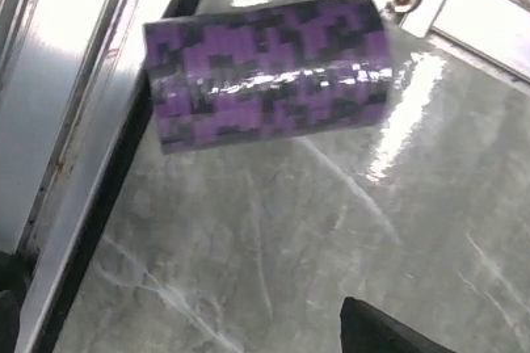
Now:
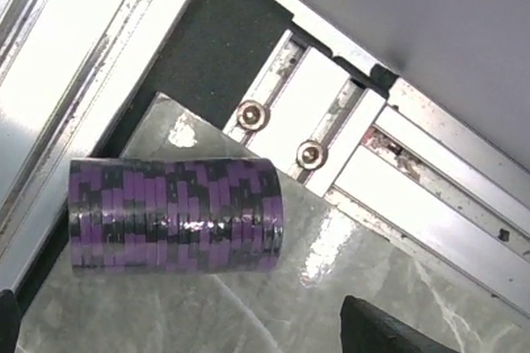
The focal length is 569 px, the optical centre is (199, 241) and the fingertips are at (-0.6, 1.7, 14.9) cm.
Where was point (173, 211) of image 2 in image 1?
[264, 61]
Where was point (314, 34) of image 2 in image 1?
out of view
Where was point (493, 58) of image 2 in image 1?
out of view
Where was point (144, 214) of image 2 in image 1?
[233, 69]
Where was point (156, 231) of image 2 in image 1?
[248, 88]
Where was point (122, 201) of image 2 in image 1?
[207, 58]
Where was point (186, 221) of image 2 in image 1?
[280, 71]
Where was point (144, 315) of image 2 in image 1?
[237, 195]
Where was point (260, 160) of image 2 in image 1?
out of view
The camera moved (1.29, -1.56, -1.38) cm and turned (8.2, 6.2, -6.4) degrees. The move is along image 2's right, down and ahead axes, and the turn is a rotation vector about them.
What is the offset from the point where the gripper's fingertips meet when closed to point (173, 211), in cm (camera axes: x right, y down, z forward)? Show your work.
Same point in image 1: (264, 61)
Lens distortion: small
Without the rotation = (264, 61) rotated by (-8.2, -6.2, 6.4) degrees = (215, 153)
Disparity in y = 153 - 211 = -58 px
Pixels from centre = 153 - 241 = -88 px
Depth = (focal length × move down - pixels from centre × move ahead) / disparity = (569 × (-1.56) - (-88) × (-1.38)) / (-58) = (-887.64 - 121.44) / (-58) = -1009.08 / (-58) = 17.4 cm
Right of the camera = (x - centre x) × depth / focal length = (173 - 199) × 17.4 / 569 = -0.8 cm
Down from the camera = (y - centre y) × depth / focal length = (211 - 241) × 17.4 / 569 = -0.9 cm
From the fingertips = (right, down, depth) - fingertips = (-0.8, -0.9, 17.4) - (-0.6, 1.7, 14.9) = (-0.2, -2.6, 2.5) cm
Would closing now pinch that exact spot? no
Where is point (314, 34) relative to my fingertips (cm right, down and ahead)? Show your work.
Same point in image 1: out of view, so can't triangulate
Depth ≈ 22.6 cm
Right of the camera = (x - centre x) × depth / focal length = (314 - 199) × 22.6 / 569 = 4.6 cm
Down from the camera = (y - centre y) × depth / focal length = (34 - 241) × 22.6 / 569 = -8.2 cm
From the fingertips = (right, down, depth) - fingertips = (4.6, -8.2, 22.6) - (-0.6, 1.7, 14.9) = (5.2, -9.9, 7.7) cm
Would closing now pinch that exact spot? no
